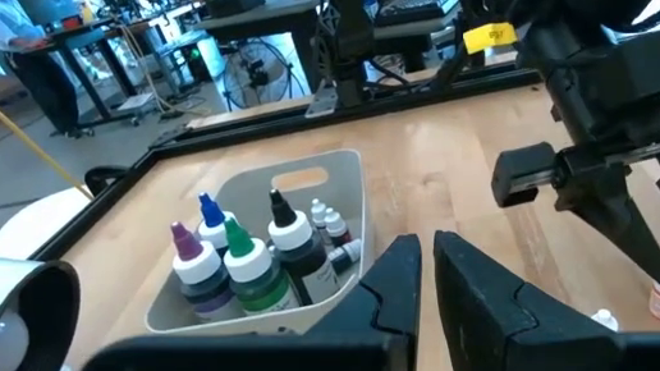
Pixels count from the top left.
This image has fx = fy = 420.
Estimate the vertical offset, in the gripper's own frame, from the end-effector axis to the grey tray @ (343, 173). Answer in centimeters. down: 8.5cm
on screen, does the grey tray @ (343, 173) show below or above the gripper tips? above
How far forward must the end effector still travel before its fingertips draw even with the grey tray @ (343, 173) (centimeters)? approximately 28.6cm
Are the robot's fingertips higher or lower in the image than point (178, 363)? higher
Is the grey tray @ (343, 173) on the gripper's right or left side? left
